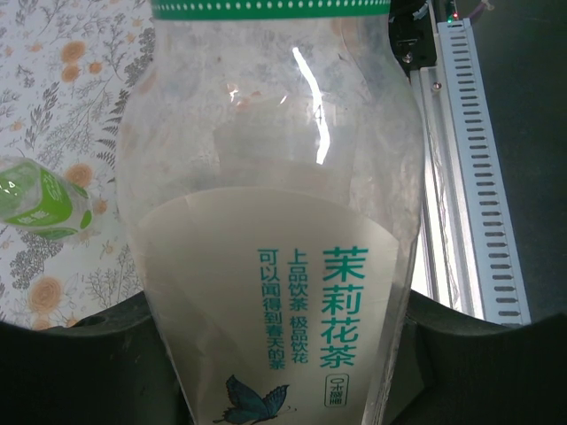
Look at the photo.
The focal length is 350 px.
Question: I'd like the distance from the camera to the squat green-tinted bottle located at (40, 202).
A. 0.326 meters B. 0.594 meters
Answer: A. 0.326 meters

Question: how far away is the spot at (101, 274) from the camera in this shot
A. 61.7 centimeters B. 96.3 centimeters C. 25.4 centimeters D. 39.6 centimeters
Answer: D. 39.6 centimeters

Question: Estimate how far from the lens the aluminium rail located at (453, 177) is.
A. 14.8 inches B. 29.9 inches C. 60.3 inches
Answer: A. 14.8 inches

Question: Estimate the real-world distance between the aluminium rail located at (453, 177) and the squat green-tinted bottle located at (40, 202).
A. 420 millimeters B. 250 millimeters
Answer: A. 420 millimeters

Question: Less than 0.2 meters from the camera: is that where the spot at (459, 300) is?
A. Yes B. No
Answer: B. No

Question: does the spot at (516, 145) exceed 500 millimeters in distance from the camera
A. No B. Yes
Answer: A. No

